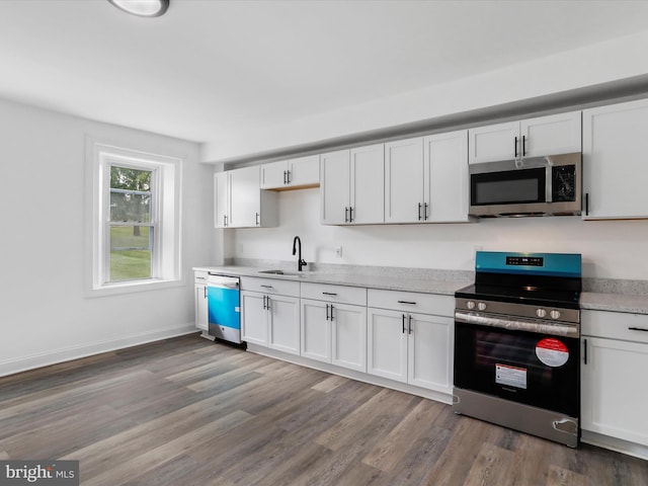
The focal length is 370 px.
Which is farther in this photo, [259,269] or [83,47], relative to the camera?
[259,269]

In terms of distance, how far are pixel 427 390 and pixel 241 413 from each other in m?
1.47

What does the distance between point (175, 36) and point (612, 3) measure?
2568 millimetres

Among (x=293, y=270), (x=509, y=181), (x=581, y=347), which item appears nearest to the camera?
(x=581, y=347)

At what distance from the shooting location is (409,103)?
3297mm

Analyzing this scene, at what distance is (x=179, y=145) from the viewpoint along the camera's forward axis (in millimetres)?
4934

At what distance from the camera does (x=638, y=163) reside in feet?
7.88

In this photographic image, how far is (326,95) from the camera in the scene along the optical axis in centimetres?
341

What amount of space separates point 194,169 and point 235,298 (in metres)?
1.97

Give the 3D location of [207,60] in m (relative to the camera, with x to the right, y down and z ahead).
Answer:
(-0.86, -1.34, 2.74)

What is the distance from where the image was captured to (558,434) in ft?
7.72

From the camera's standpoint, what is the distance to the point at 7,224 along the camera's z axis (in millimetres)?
3506

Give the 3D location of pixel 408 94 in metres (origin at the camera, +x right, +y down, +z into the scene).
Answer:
(0.74, -1.31, 3.30)

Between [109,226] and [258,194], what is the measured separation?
1779 millimetres

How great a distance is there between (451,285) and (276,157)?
270 cm

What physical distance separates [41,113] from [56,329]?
2.16 metres

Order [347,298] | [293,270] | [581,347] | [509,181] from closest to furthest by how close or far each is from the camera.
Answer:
1. [581,347]
2. [509,181]
3. [347,298]
4. [293,270]

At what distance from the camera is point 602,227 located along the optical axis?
2.78 metres

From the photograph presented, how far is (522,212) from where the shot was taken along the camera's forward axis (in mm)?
2762

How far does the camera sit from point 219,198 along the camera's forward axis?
5.02 meters

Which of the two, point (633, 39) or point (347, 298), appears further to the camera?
point (347, 298)

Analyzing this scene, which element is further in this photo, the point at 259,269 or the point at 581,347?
the point at 259,269

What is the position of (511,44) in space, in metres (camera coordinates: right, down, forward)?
(1.24, -1.32, 2.48)
